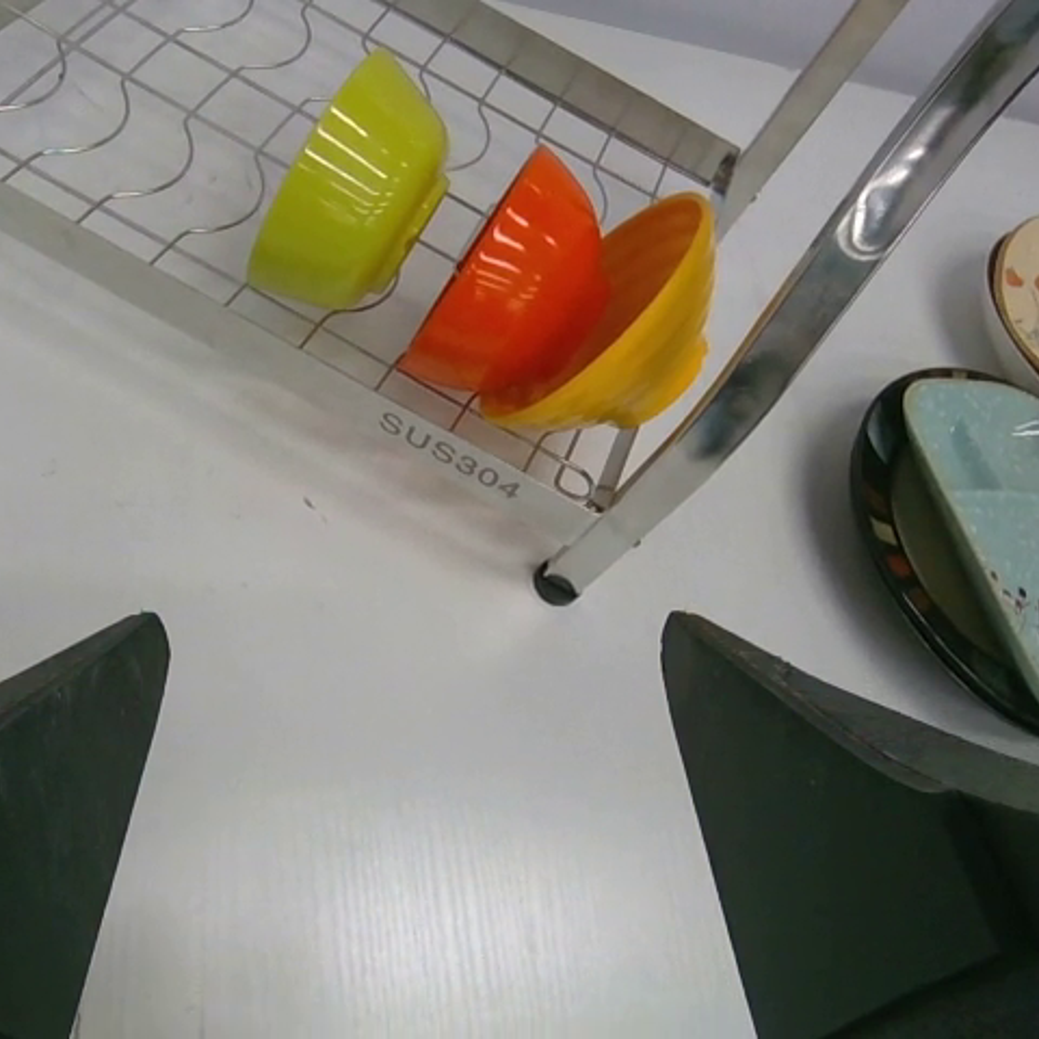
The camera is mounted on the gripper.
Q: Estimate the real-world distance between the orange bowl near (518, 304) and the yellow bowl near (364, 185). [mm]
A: approx 77 mm
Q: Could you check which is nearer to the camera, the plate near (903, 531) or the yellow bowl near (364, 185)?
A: Looks like the yellow bowl.
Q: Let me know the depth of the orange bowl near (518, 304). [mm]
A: 343 mm, roughly.
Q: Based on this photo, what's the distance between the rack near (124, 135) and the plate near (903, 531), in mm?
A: Estimated: 475 mm.
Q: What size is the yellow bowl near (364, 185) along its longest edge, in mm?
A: 101 mm.
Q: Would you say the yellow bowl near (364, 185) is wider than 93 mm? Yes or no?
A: no
